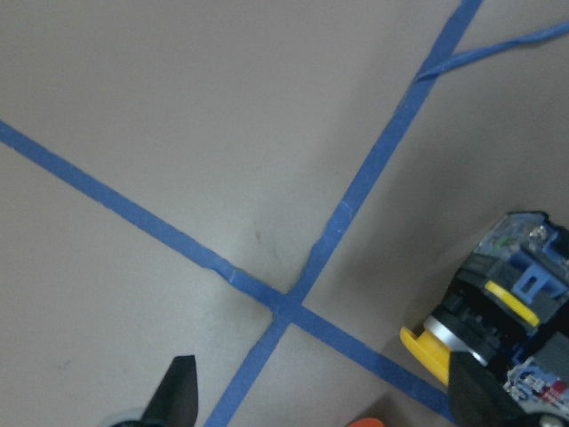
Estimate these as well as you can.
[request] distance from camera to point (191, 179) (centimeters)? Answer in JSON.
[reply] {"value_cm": 20.2}
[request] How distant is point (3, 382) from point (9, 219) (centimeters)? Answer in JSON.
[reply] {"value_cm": 8.3}
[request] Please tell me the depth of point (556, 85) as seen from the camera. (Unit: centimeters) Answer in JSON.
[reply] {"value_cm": 18.8}
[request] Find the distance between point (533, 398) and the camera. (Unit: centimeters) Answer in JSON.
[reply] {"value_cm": 15.7}
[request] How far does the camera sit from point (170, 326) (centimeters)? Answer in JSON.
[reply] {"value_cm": 20.2}
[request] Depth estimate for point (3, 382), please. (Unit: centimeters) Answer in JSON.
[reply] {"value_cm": 20.9}
